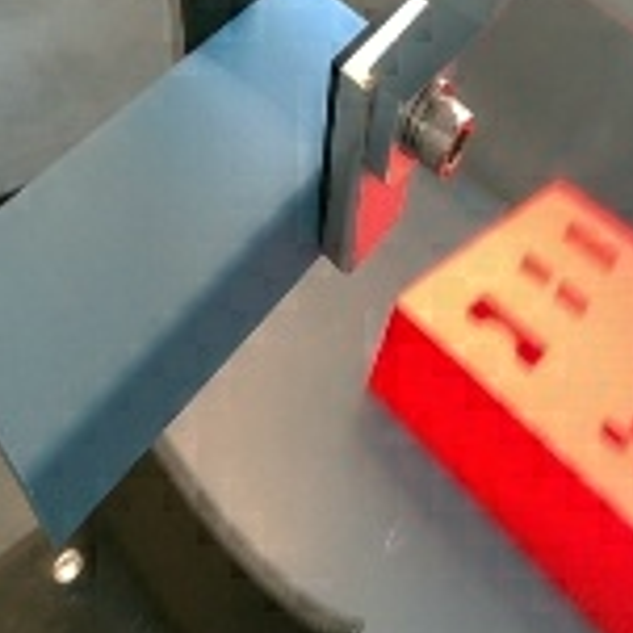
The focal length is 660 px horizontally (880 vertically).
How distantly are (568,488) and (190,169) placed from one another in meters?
0.260

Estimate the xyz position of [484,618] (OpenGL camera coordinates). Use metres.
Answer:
(0.076, -0.104, -0.313)

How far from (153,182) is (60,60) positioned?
348mm

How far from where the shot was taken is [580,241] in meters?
0.467

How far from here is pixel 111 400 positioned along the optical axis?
9.8cm

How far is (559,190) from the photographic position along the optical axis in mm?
511

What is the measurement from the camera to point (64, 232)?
107 mm

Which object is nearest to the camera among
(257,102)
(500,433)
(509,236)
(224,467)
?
(257,102)

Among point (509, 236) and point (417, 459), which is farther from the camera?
point (509, 236)

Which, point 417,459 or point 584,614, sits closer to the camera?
point 584,614

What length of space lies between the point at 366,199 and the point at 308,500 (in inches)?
8.57

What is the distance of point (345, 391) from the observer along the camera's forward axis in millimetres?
377

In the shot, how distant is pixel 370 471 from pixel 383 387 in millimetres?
45

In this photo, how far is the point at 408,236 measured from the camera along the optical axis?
19.97 inches

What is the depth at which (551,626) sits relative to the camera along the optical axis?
0.322 meters

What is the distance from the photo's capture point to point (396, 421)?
0.375 m

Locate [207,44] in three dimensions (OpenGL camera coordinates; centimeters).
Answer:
(-2.3, 4.2, -13.2)

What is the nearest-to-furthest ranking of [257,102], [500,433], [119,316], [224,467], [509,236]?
[119,316] < [257,102] < [224,467] < [500,433] < [509,236]

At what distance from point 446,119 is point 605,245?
16.16 inches

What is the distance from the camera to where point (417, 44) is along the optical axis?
0.106 meters

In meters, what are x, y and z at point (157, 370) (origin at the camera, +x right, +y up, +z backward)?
(-0.026, -0.007, -0.104)

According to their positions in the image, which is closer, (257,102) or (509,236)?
(257,102)

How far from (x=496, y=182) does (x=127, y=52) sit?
0.324 m
